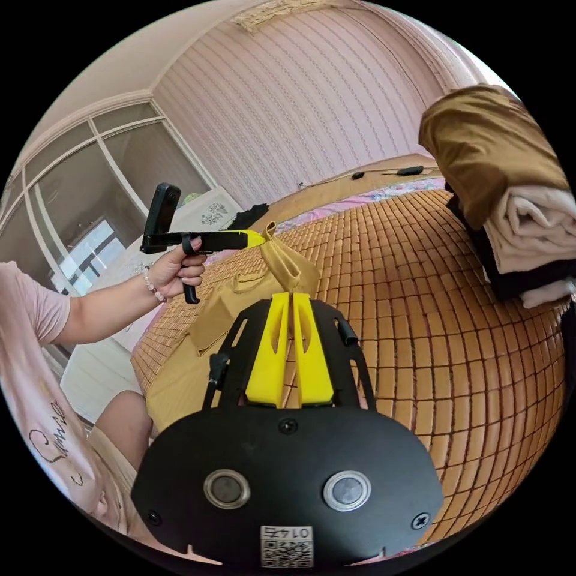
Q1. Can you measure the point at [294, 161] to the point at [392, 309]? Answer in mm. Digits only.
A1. 1923

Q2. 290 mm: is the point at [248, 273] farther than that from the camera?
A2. yes

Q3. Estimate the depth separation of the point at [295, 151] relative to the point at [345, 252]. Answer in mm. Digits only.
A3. 981

